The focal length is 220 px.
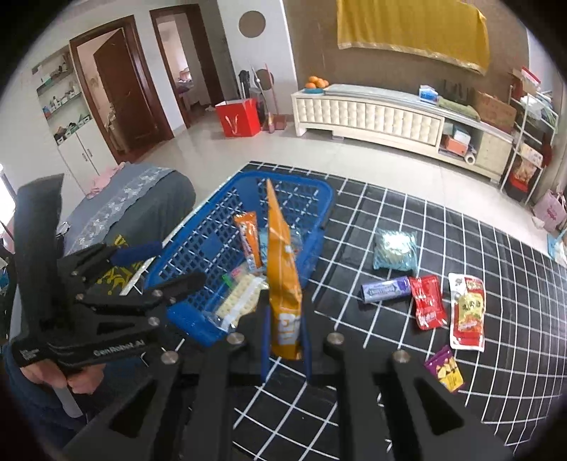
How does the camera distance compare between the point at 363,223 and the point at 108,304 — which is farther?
the point at 363,223

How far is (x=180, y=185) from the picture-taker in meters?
0.737

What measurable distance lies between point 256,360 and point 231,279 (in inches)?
11.82

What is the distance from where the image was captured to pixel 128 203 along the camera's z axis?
63.8 centimetres

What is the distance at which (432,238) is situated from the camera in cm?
36.0

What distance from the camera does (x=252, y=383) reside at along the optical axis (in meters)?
0.066

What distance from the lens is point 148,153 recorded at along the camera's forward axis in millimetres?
2327

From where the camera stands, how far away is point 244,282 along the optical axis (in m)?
0.318

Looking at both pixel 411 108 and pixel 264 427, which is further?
pixel 411 108

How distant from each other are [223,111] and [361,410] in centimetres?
216.0

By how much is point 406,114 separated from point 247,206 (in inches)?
55.10

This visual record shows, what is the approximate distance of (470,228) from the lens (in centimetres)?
35.3

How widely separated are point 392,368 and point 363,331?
24.7 cm

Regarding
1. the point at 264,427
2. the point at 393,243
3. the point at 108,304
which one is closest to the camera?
the point at 108,304

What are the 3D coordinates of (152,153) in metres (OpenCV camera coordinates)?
(-1.707, -1.132, 2.263)

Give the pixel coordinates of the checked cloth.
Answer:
(496, 372)

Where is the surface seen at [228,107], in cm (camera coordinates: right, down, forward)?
(-50.6, -120.7, 165.4)

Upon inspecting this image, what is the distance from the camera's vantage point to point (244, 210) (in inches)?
15.17
